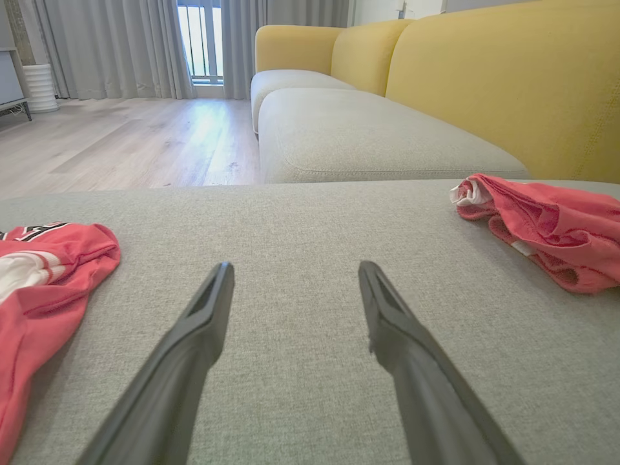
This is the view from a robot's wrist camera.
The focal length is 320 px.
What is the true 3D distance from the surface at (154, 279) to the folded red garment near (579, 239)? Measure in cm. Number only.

30.1

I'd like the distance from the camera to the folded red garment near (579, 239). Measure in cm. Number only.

21.9

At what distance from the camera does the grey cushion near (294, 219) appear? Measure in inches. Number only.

12.4

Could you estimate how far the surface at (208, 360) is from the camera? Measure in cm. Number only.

7.6

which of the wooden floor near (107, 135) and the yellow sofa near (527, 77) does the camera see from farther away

wooden floor

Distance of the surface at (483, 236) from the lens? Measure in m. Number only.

0.300

